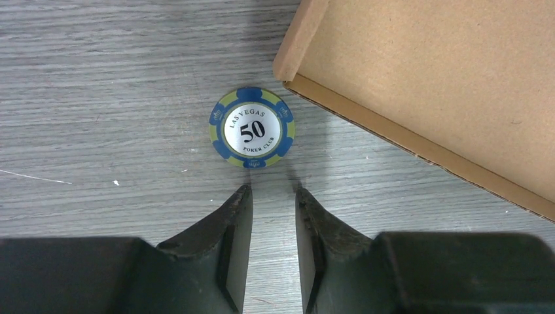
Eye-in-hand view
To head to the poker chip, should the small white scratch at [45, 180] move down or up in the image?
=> up
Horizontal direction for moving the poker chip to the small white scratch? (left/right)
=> left
